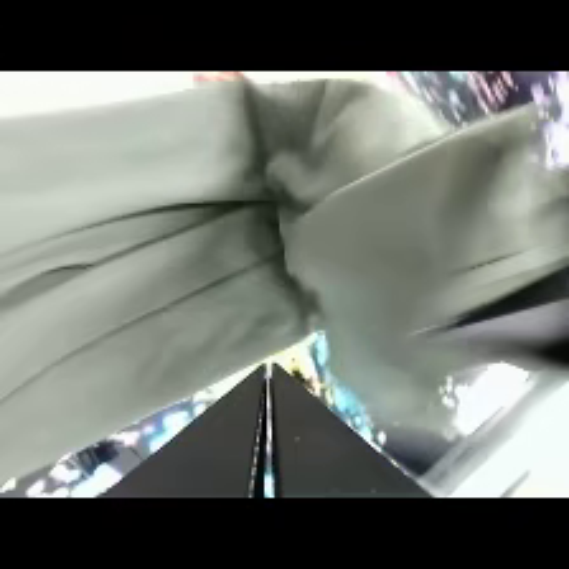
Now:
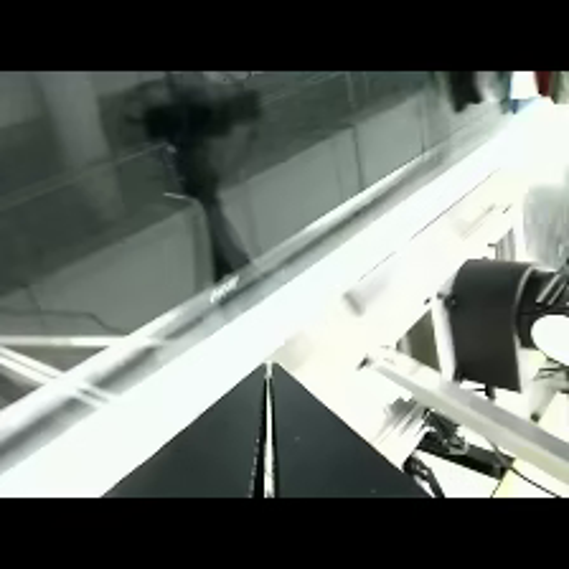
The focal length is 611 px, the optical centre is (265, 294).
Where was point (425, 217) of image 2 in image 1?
[530, 449]
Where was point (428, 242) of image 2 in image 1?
[534, 472]
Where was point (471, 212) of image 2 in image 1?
out of view
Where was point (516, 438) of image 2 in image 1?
out of view
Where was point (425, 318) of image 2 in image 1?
out of view
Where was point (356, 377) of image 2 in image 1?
out of view
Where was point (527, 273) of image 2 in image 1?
out of view
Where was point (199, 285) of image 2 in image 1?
out of view
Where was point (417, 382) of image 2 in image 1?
out of view
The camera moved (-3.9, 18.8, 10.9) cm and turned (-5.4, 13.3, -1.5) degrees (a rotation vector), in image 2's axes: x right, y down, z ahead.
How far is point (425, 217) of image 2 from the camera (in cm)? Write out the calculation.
In image 1: (530, 449)
Lens distortion: small
Corrected for the turn = (530, 449) rotated by (5.4, -13.3, 1.5) degrees = (368, 385)
Shift in y = 385 - 217 = 168 px
Pixels from centre = 385 - 294 = 91 px
Depth = (focal length · move down - pixels from centre · move ahead) / shift = (611 · 18.8 - 91 · 10.9) / 168 = (11486.8 - 991.9) / 168 = 10494.9 / 168 = 62.5 cm
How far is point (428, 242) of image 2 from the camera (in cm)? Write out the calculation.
In image 1: (534, 472)
Lens distortion: small
Corrected for the turn = (534, 472) rotated by (5.4, -13.3, 1.5) degrees = (370, 406)
Shift in y = 406 - 242 = 164 px
Pixels from centre = 406 - 294 = 112 px
Depth = (focal length · move down - pixels from centre · move ahead) / shift = (611 · 18.8 - 112 · 10.9) / 164 = (11486.8 - 1220.8) / 164 = 10266 / 164 = 62.6 cm
